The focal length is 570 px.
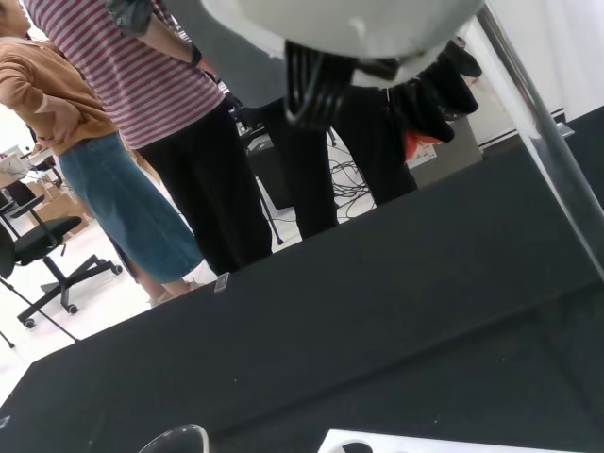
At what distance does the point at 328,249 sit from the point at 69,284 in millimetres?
3246

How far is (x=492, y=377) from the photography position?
0.44 m

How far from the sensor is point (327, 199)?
1.73 meters

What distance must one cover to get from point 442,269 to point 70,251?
4.68 meters

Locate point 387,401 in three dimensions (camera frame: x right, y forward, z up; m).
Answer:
(0.067, 0.469, -0.141)

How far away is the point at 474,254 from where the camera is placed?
0.59m

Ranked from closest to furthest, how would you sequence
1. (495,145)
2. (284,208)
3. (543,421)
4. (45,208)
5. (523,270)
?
(543,421) < (523,270) < (495,145) < (284,208) < (45,208)

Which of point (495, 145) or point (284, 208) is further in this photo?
point (284, 208)

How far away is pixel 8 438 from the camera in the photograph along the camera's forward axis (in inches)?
28.87

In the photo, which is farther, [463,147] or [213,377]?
[463,147]

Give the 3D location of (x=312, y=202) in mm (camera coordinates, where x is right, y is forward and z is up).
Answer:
(24, 1718, 75)

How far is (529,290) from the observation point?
1.656ft

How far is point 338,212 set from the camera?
2887mm

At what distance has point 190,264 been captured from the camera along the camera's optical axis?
103.28 inches

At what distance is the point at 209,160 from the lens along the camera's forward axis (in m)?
1.66

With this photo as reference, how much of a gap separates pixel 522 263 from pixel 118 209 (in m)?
2.13

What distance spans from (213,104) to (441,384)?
4.263ft
